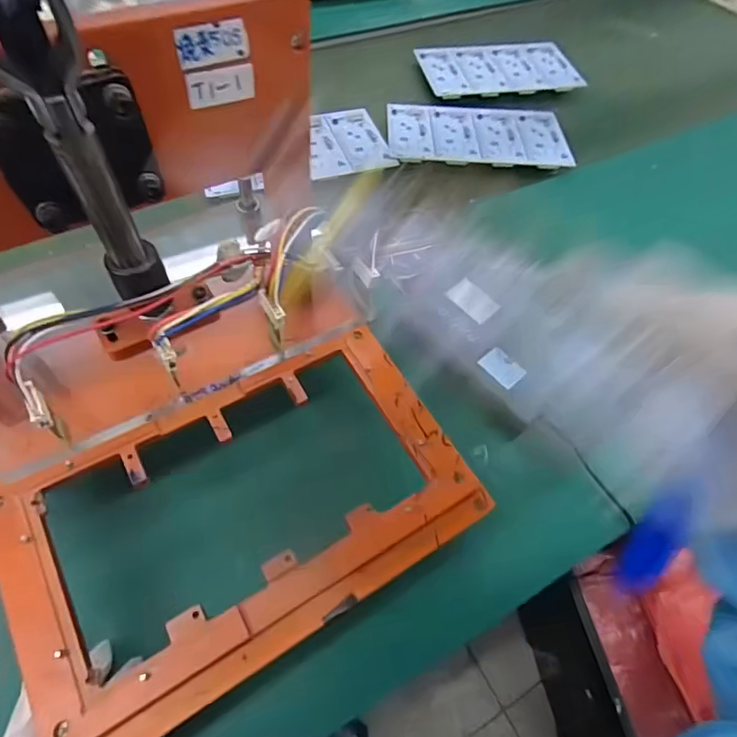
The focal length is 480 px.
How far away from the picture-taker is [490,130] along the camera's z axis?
61.7cm

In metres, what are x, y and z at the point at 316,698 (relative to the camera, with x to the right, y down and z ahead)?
(-0.034, 0.213, 0.312)

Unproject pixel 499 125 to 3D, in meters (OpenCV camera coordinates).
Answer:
(0.169, -0.313, 0.622)

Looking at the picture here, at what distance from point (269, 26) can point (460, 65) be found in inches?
23.49

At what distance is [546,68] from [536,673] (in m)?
1.088

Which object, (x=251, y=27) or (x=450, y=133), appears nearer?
(x=251, y=27)

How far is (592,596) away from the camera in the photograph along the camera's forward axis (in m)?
1.041

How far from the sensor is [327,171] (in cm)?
56.1

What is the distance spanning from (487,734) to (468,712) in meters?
0.048

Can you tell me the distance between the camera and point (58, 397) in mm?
325

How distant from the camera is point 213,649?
0.843 feet

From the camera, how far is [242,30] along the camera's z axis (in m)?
0.201

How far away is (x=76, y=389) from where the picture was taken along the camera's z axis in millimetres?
336

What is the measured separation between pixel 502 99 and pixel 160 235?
2.063 ft

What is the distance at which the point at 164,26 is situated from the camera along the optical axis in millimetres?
186

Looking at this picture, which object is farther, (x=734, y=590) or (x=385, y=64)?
(x=385, y=64)

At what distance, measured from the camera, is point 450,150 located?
58.8 centimetres

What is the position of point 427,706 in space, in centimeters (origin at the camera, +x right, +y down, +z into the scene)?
(11.5, 66.4, 94.7)

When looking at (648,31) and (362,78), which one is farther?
(648,31)

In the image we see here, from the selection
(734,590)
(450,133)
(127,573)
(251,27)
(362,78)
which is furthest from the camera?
(362,78)

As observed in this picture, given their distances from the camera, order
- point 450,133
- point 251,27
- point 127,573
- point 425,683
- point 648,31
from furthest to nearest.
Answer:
point 425,683 → point 648,31 → point 450,133 → point 127,573 → point 251,27
